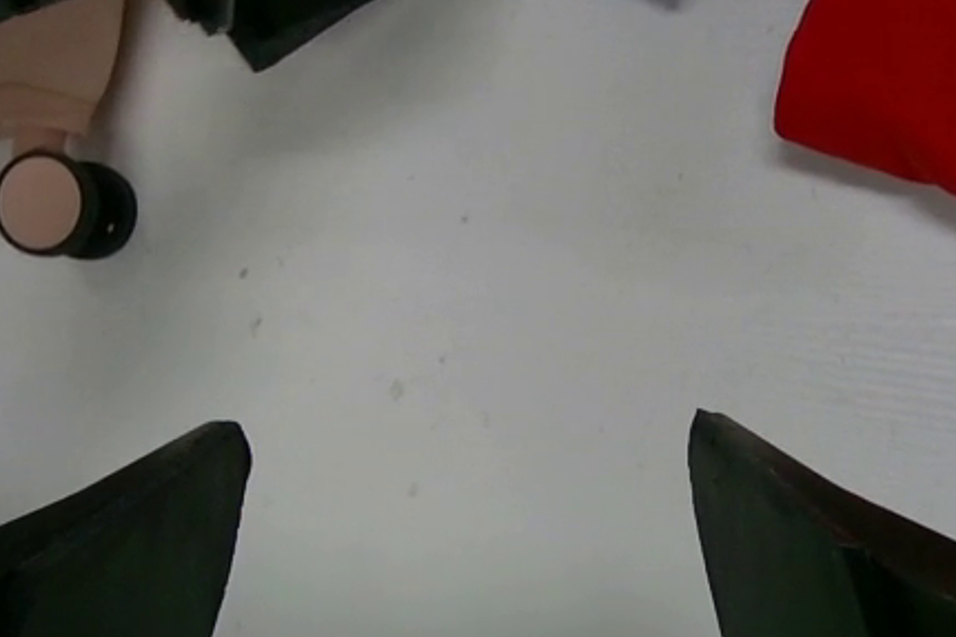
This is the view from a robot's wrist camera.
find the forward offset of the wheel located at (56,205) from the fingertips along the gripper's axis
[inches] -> Approximately 9.6 inches.
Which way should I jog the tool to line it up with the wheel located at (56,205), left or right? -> Left.
